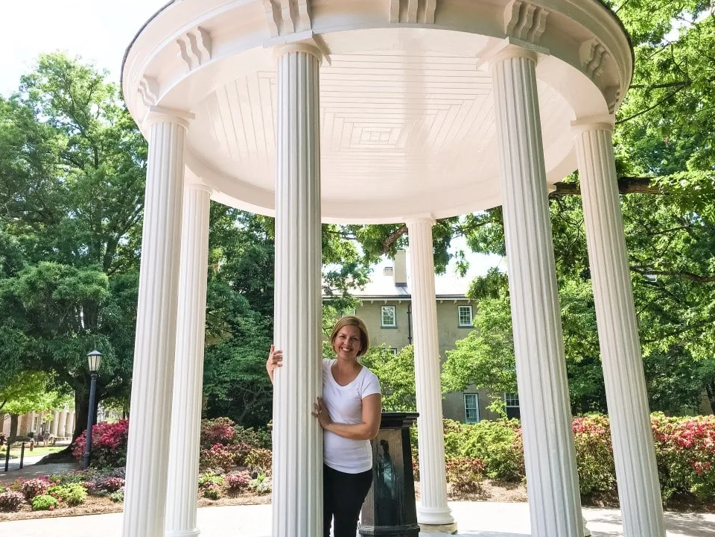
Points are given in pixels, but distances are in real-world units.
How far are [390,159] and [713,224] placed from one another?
17.7 metres

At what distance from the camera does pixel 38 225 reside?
29.2 m

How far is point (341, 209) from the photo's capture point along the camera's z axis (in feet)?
43.5

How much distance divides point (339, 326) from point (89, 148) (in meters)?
31.3

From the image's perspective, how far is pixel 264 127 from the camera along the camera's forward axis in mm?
9745

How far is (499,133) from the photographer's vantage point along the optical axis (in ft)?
21.8

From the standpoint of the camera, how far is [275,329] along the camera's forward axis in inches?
235

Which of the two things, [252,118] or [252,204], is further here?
[252,204]

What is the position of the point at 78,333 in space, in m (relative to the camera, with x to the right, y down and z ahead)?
(-13.00, 3.00, 26.77)

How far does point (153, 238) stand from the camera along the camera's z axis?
7529 millimetres

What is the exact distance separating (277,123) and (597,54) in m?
4.41

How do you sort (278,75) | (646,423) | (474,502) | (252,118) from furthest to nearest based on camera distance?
(474,502), (252,118), (646,423), (278,75)

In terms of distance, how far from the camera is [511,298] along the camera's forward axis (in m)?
6.30

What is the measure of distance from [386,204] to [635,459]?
746 centimetres

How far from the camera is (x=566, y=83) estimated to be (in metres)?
7.79

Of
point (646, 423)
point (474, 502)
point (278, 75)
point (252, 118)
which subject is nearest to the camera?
point (278, 75)

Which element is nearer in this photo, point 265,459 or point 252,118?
point 252,118

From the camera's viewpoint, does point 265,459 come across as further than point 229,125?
Yes

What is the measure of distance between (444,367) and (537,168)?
83.7ft

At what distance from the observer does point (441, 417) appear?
38.5ft

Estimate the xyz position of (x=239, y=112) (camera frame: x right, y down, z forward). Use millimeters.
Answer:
(-1885, -2492, 9179)

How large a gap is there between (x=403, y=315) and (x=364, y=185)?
94.5 ft

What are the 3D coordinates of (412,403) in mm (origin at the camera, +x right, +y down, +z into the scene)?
(2880, 7019, 29973)
